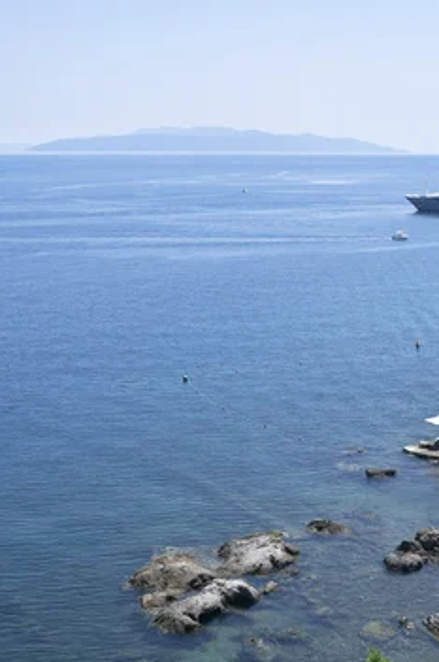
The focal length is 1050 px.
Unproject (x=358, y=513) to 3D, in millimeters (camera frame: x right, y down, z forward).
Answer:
(5803, 7611, 43245)

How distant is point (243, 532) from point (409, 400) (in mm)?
23242

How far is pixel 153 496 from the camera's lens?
147 feet

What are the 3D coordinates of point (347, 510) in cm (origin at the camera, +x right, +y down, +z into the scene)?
(539, 753, 4373)

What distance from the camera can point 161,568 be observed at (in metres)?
36.8

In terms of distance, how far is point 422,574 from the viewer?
122ft

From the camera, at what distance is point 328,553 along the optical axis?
3923 cm

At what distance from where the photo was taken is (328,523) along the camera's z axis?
41.6 meters

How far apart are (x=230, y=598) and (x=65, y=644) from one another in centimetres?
592

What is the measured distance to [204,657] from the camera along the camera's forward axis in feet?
103

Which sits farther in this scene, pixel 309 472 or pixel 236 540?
pixel 309 472

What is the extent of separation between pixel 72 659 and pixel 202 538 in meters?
10.1

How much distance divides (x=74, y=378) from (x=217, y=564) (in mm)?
29680

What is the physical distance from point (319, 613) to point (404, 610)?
9.33ft

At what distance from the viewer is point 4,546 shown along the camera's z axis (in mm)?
39440

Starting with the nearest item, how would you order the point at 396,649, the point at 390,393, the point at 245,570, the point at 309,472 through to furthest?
the point at 396,649, the point at 245,570, the point at 309,472, the point at 390,393

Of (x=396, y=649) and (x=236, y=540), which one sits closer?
(x=396, y=649)

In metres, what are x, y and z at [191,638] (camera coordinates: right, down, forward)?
(-0.90, 9.77, 32.84)

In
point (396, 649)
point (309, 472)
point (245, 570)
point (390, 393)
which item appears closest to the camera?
point (396, 649)

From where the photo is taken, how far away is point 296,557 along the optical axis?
127 ft

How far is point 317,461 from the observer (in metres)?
50.1

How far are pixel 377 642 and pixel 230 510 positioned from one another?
1258 cm
